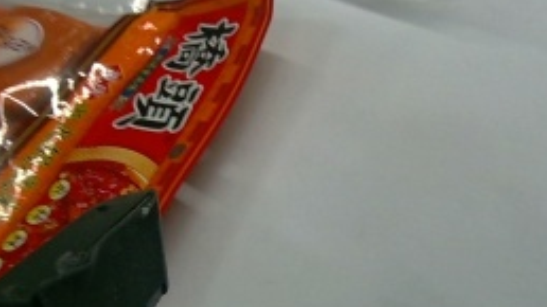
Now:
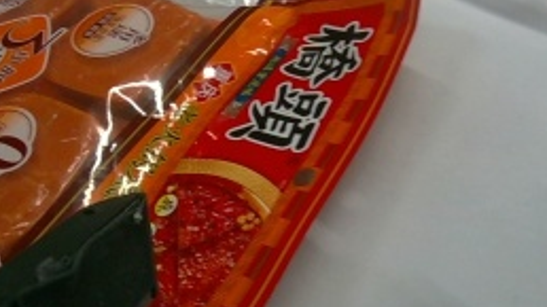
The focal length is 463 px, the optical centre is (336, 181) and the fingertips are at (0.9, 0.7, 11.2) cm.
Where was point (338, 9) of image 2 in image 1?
[211, 10]
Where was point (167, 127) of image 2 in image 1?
[59, 124]
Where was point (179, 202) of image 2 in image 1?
[71, 185]
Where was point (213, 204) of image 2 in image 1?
[100, 183]
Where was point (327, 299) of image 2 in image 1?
[206, 253]
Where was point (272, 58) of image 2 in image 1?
[156, 56]
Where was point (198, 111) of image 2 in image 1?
[88, 107]
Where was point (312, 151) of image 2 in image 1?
[185, 129]
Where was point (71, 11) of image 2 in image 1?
out of view
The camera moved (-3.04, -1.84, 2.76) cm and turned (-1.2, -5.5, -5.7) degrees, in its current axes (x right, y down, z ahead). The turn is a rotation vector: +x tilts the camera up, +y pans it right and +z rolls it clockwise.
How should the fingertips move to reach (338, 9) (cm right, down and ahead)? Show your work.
In image 1: (211, 10)
Lens distortion: small
With the camera's turn undone = (211, 10) rotated by (1.2, 5.5, 5.7) degrees = (274, -7)
Disparity in x = 274 - 338 = -64 px
Pixels from centre = 274 - 336 = -62 px
Depth = (focal length · move right - pixels from centre · move ahead) / disparity = (463 · (-3.04) - (-62) · 2.76) / (-64) = (-1407.52 - (-171.12)) / (-64) = -1236.4 / (-64) = 19.3 cm
Right of the camera = (x - centre x) · depth / focal length = (338 - 336) · 19.3 / 463 = 0.1 cm
Down from the camera = (y - centre y) · depth / focal length = (9 - 181) · 19.3 / 463 = -7.2 cm
From the fingertips = (right, down, depth) - fingertips = (0.1, -7.2, 19.3) - (0.9, 0.7, 11.2) = (-0.8, -7.9, 8.1) cm
Would the fingertips close on that exact spot? no
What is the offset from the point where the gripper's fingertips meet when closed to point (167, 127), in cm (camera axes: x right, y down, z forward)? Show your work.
In image 1: (59, 124)
Lens distortion: small
With the camera's turn undone = (59, 124) rotated by (1.2, 5.5, 5.7) degrees = (122, 93)
Disparity in x = 122 - 167 = -45 px
Pixels from centre = 122 - 336 = -214 px
Depth = (focal length · move right - pixels from centre · move ahead) / disparity = (463 · (-3.04) - (-214) · 2.76) / (-45) = (-1407.52 - (-590.64)) / (-45) = -816.88 / (-45) = 18.2 cm
Right of the camera = (x - centre x) · depth / focal length = (167 - 336) · 18.2 / 463 = -6.6 cm
Down from the camera = (y - centre y) · depth / focal length = (127 - 181) · 18.2 / 463 = -2.1 cm
From the fingertips = (right, down, depth) - fingertips = (-6.6, -2.1, 18.2) - (0.9, 0.7, 11.2) = (-7.5, -2.8, 7.0) cm
Would the fingertips close on that exact spot? no
